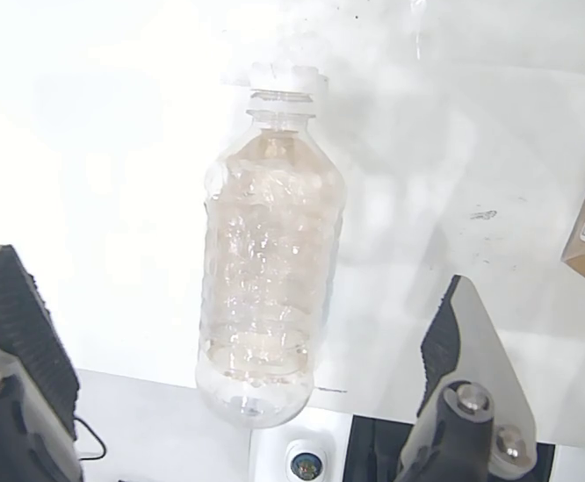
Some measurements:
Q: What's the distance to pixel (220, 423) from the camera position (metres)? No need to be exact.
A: 1.09 m
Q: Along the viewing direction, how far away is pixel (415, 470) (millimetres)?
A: 77 mm
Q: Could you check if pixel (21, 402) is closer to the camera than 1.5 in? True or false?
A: false
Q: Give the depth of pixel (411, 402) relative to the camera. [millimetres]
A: 284 mm
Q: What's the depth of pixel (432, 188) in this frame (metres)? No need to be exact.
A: 0.24 m
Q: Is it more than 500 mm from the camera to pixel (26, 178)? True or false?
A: false
